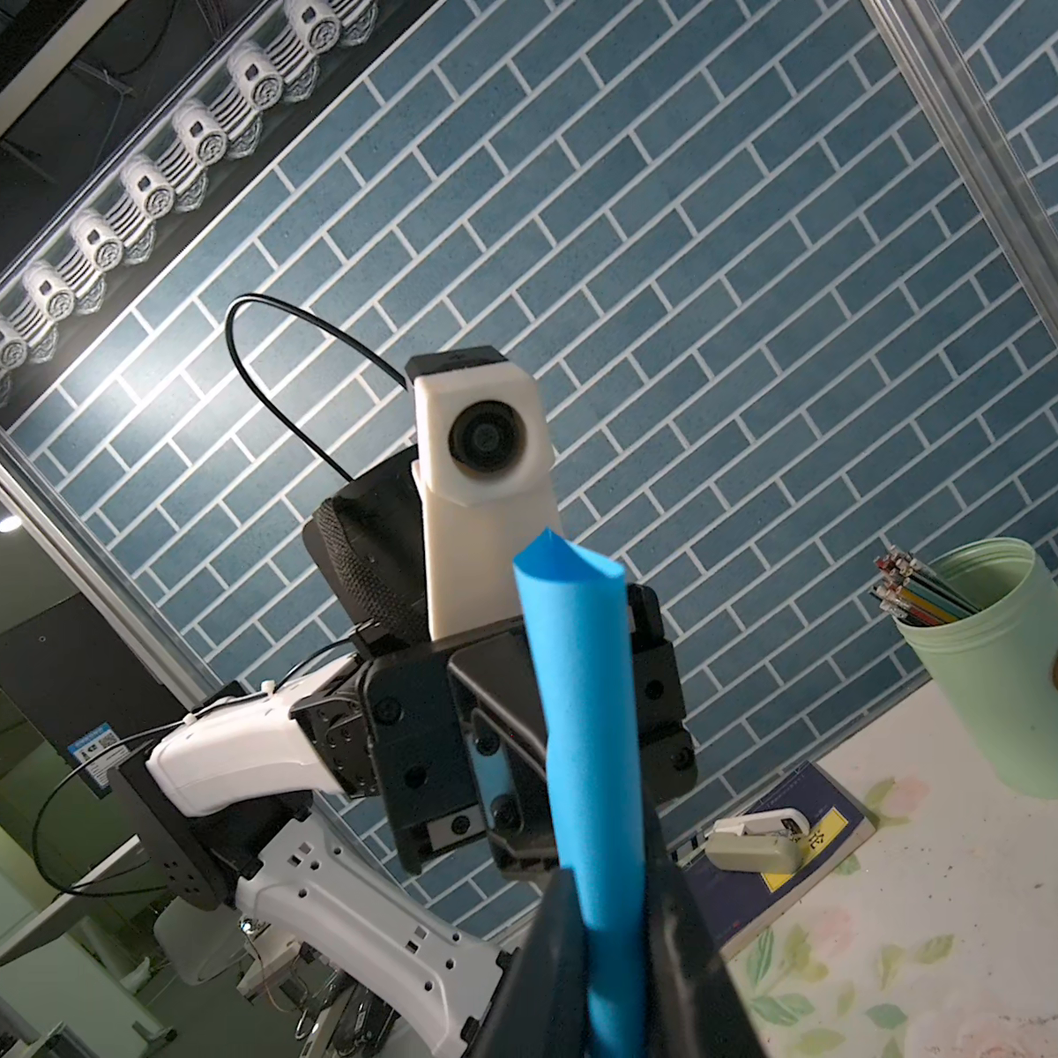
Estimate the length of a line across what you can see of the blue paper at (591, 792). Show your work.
Real size: about 1.2 cm
Opposite edges: (550, 799), (640, 785)
Size in pixels = sqrt((640 - 550)^2 + (799 - 785)^2) = 91 px
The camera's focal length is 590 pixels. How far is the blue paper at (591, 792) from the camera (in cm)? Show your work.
Distance = focal length * real size / size in pixels = 590 * 1.2 / 91 = 7.8 cm
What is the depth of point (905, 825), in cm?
50.6
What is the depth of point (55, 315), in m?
0.623
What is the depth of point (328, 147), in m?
0.599
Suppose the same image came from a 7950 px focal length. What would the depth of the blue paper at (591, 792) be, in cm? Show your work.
Distance = focal length * real size / size in pixels = 7950 * 1.2 / 91 = 104.8 cm
